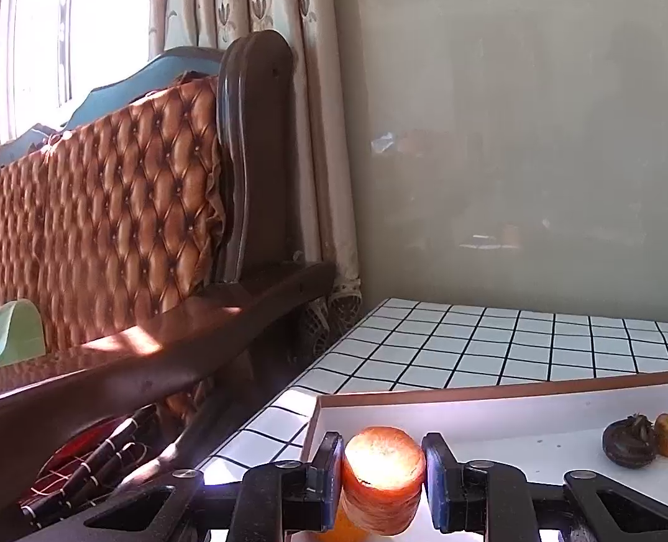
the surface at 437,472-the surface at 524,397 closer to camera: the surface at 437,472
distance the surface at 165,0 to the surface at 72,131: 29 cm
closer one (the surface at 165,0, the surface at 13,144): the surface at 165,0
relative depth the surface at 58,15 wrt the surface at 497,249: 48 cm
